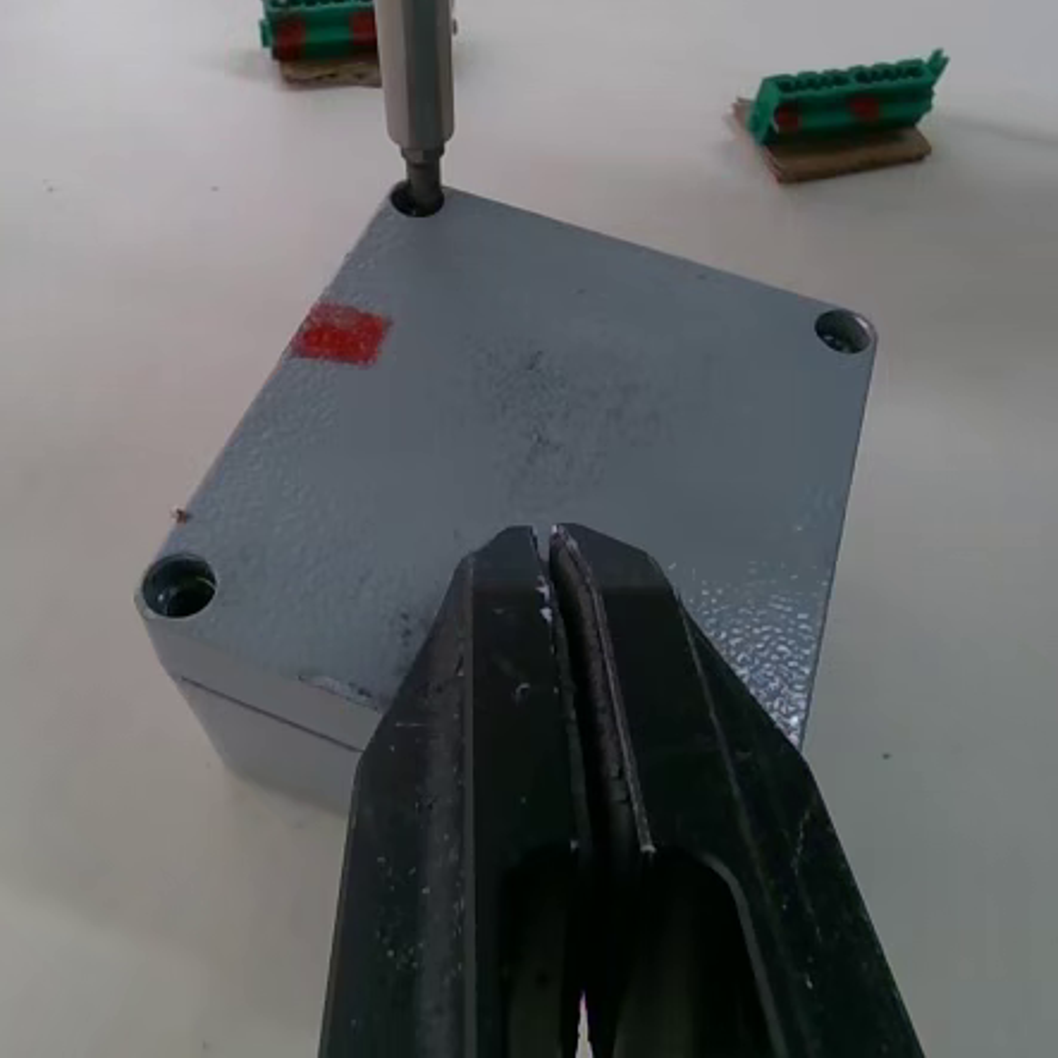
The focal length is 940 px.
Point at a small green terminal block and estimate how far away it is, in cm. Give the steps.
Position in the image: (813, 103)
Endpoints: (749, 115), (936, 86)
Span in the image = √((936 - 749)² + (115 - 86)²) = 189 px
Actual span ≈ 4.7 cm
Depth = focal length × actual span / span in the image = 940 × 4.7 / 189 = 23.4 cm
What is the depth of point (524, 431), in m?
0.115
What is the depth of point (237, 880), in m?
0.148
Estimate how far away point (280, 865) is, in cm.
14.9
